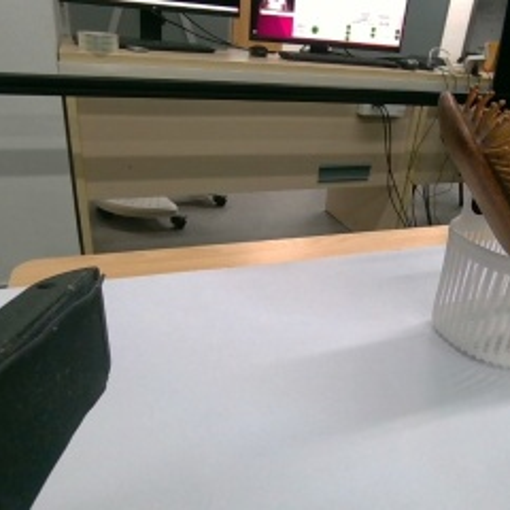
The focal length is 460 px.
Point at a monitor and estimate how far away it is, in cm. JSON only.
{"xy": [324, 26], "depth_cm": 170.1}
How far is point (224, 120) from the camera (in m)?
1.426
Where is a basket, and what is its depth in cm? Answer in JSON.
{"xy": [496, 298], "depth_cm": 32.9}
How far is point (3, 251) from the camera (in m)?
1.341
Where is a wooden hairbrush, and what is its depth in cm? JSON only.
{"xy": [489, 143], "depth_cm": 27.1}
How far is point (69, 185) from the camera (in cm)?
132.0
